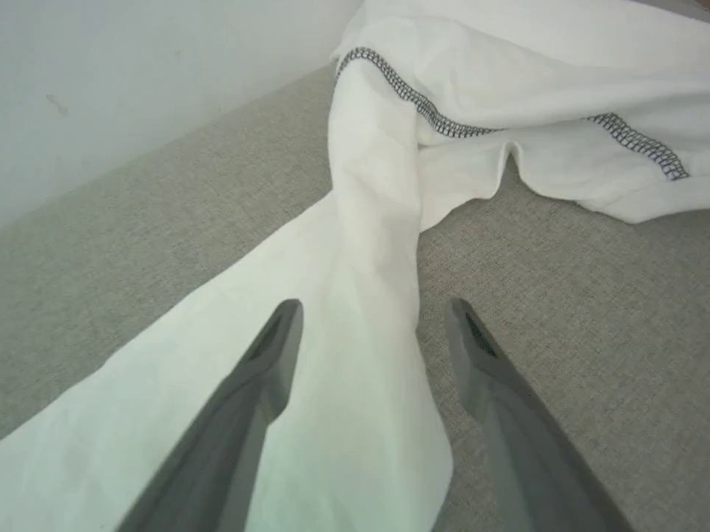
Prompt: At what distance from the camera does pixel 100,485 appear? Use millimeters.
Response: Around 131 millimeters.

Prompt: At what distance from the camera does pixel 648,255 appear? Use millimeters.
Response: Around 154 millimeters.

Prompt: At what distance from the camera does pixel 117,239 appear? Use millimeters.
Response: Around 199 millimeters.

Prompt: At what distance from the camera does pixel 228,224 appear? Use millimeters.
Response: Around 193 millimeters.

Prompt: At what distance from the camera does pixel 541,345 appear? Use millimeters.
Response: Around 137 millimeters.

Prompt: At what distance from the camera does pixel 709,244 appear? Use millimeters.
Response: Around 155 millimeters.

